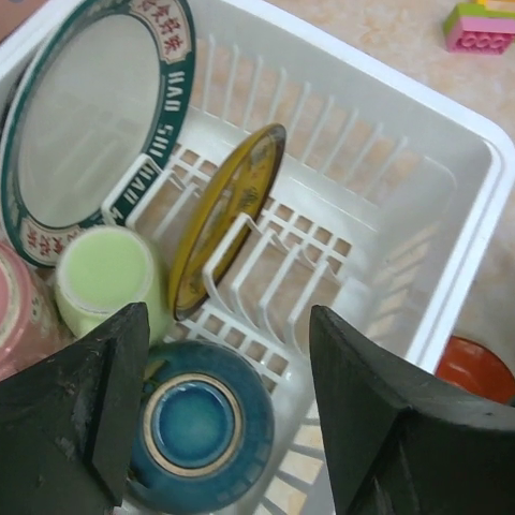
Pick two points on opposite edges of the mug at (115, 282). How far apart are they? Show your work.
Physical size ≈ 6.4 cm
Endpoints: (55, 279), (165, 285)
Size in the image = √((165 − 55)² + (285 − 279)²) = 110 px
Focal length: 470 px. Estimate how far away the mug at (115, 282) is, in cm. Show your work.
Depth = focal length × physical size / size in the image = 470 × 6.4 / 110 = 27.3 cm
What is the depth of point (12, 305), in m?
0.251
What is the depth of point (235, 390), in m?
0.297
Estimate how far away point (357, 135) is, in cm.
35.0
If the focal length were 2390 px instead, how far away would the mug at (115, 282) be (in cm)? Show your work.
Depth = focal length × physical size / size in the image = 2390 × 6.4 / 110 = 139.1 cm
